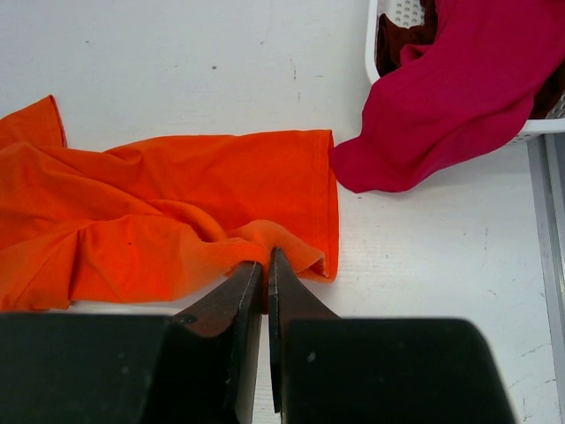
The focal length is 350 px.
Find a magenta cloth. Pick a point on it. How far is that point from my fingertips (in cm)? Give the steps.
Where the fingertips would meet: at (268, 255), depth ~ 14.9 cm
Magenta cloth: at (457, 99), depth ~ 32.0 cm
Forward = object depth - fingertip depth = 32.0 - 14.9 = 17.1 cm
Right of the fingertips ~ 17.0 cm
Down from the fingertips ~ -12.6 cm
Distance = sqrt(forward**2 + right**2 + down**2) = sqrt(17.1**2 + 17.0**2 + (-12.6)**2) = 27.2 cm
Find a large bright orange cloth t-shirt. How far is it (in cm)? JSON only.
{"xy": [142, 221], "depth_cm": 39.1}
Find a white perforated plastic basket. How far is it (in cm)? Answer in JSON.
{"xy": [407, 12], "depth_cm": 45.5}
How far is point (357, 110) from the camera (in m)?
0.433
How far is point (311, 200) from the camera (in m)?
0.408
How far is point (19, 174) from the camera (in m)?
0.422
